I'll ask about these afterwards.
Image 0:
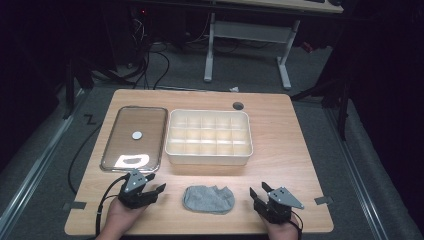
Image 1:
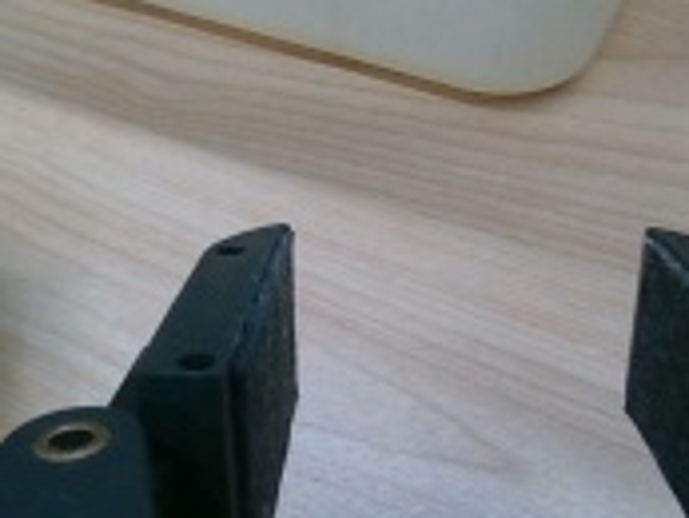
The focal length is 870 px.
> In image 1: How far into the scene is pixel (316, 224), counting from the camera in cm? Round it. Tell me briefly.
Its depth is about 17 cm.
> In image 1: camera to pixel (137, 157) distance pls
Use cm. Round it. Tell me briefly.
Pixel (137, 157) sits about 19 cm away.
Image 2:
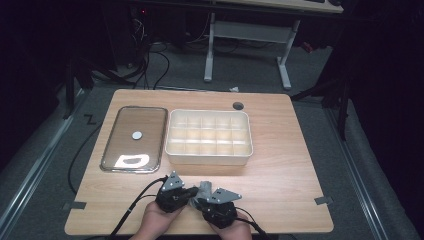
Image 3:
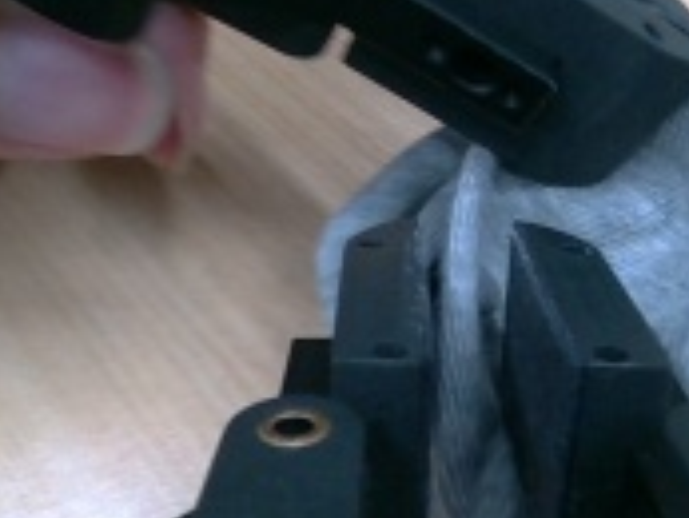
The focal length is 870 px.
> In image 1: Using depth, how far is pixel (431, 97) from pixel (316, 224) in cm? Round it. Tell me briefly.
Approximately 5 cm.
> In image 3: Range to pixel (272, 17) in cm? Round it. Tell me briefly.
Its depth is about 9 cm.
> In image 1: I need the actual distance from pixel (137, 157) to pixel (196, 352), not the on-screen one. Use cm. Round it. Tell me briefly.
Roughly 12 cm.
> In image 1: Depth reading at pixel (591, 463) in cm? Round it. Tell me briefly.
The camera is 14 cm from pixel (591, 463).
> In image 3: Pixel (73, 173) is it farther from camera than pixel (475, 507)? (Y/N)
Y.
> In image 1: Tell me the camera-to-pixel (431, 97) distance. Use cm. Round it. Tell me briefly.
Roughly 20 cm.
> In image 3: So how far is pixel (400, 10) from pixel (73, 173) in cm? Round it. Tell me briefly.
It's about 9 cm.
